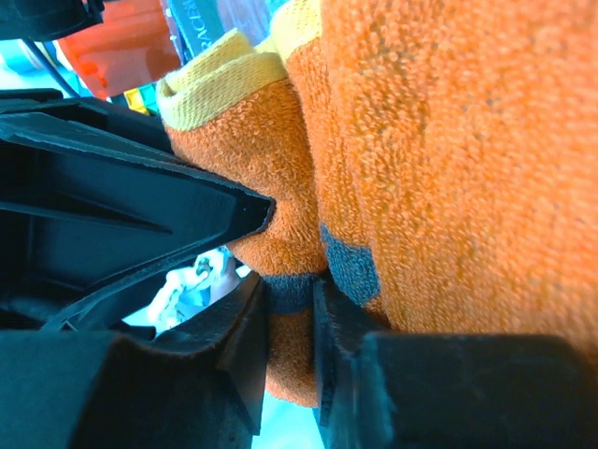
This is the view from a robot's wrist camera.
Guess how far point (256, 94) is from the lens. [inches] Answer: 3.9 inches
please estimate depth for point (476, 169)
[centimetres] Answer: 6.1 centimetres
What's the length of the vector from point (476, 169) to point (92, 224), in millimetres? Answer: 118 millimetres
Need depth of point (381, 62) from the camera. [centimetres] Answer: 6.5 centimetres
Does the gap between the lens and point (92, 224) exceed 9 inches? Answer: no
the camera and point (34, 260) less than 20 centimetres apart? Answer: yes
